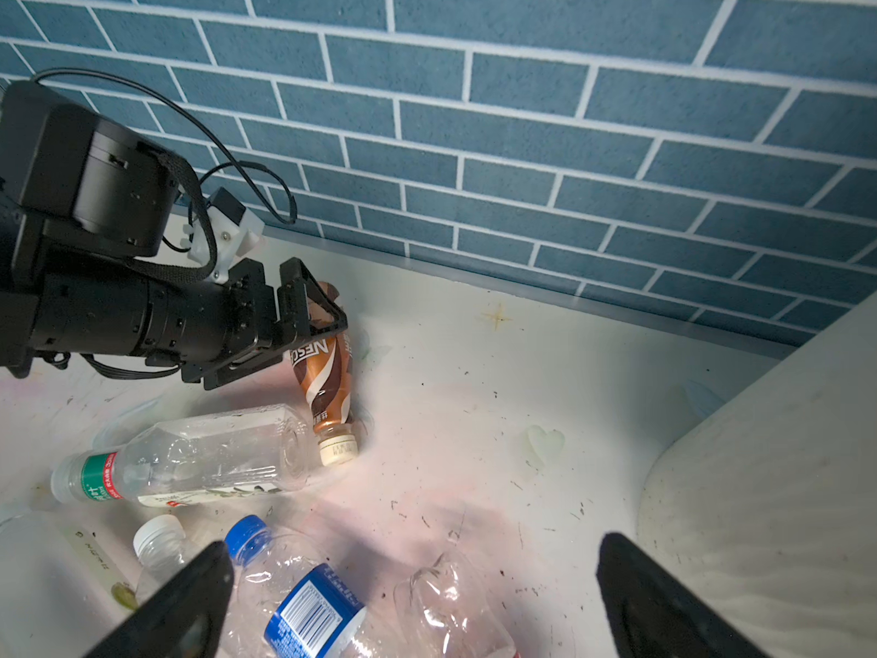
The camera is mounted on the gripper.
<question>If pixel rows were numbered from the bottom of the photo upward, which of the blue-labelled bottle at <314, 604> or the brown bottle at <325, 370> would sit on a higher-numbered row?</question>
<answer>the brown bottle</answer>
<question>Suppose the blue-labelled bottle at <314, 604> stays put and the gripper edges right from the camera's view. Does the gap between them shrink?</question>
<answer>no</answer>
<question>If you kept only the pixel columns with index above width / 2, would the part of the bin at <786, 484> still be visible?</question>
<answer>yes</answer>
